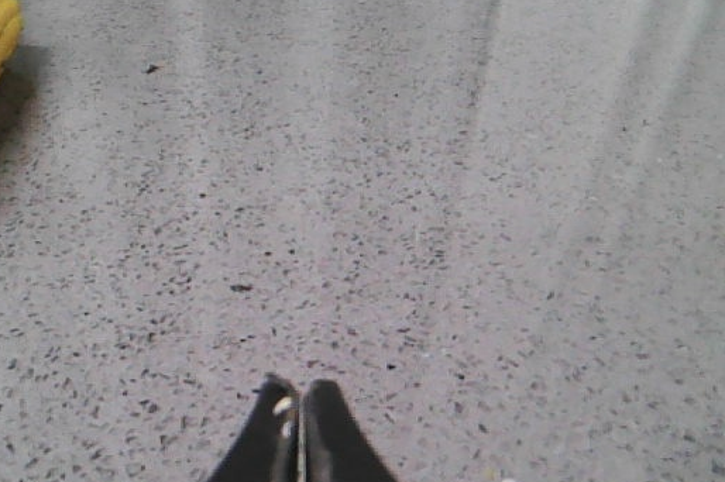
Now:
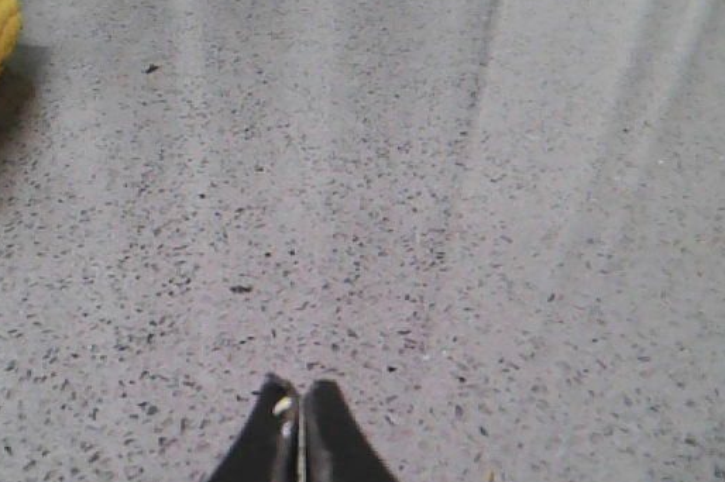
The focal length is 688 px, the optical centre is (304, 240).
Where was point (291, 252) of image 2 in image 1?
[291, 251]
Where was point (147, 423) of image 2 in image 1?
[148, 421]
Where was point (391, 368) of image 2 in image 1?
[391, 366]
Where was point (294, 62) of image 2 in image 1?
[293, 62]
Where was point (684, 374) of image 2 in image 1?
[683, 371]
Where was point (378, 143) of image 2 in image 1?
[378, 142]
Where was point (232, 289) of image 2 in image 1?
[232, 288]
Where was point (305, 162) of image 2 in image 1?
[305, 162]
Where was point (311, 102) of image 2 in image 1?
[310, 101]
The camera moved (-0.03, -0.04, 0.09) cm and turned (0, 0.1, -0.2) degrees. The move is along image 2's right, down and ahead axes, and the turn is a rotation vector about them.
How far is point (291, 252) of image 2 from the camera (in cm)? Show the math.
In image 1: (291, 251)
Lens distortion: small
Corrected for the turn = (291, 251) rotated by (0, -0.1, 0.2) degrees = (290, 251)
Shift in x = 290 - 291 = -1 px, too small to triangulate
Depth ≈ 21.6 cm
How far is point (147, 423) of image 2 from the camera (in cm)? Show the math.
In image 1: (148, 421)
Lens distortion: small
Corrected for the turn = (148, 421) rotated by (0, -0.1, 0.2) degrees = (146, 421)
Shift in y = 421 - 423 = -2 px, too small to triangulate
Depth ≈ 16.2 cm
